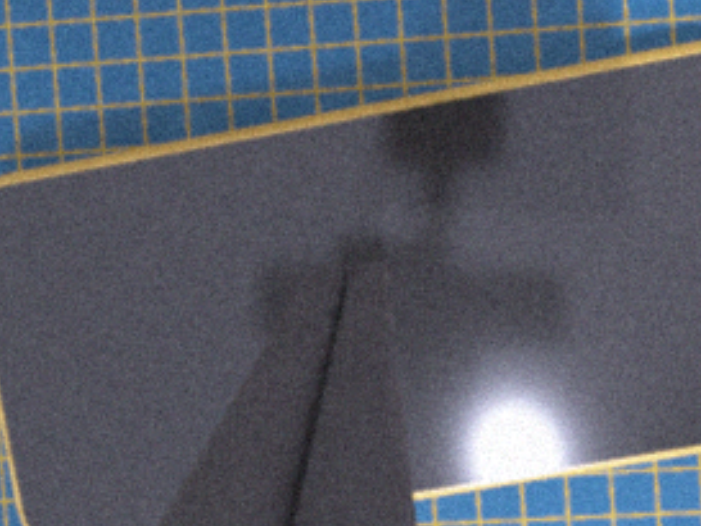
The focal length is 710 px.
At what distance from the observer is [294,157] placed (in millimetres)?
126

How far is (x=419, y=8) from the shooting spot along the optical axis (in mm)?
126

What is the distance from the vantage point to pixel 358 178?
125mm

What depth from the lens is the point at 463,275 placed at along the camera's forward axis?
0.13m

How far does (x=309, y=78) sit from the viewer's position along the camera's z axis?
13.1 cm

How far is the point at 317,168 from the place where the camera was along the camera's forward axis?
0.13 metres

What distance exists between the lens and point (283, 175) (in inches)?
4.99

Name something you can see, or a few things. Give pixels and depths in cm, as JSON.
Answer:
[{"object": "phone", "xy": [501, 247], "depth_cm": 12.4}]
